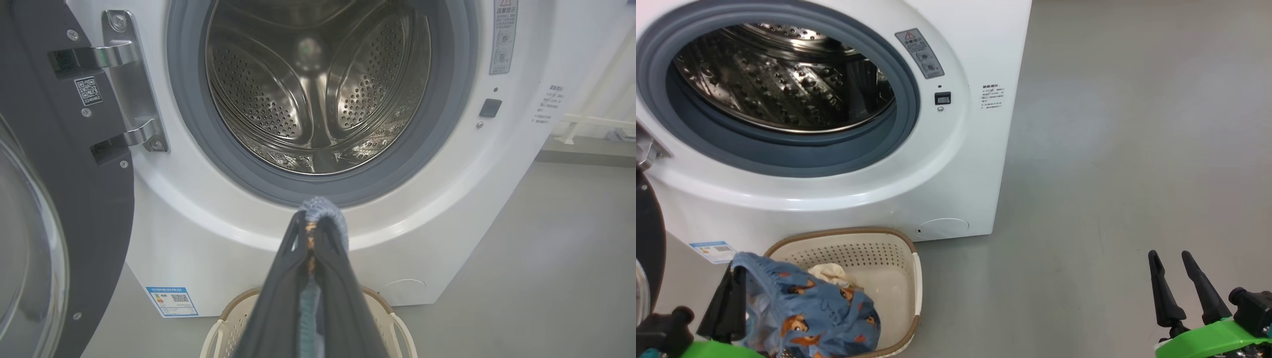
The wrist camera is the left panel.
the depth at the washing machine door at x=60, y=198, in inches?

6.8 inches

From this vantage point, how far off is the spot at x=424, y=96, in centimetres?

30.5 centimetres

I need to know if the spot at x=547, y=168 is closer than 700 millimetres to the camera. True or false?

false

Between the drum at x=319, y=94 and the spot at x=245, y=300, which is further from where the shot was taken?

the drum at x=319, y=94

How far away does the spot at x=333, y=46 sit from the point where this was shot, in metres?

0.502 metres

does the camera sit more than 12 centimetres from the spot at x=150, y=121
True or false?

true

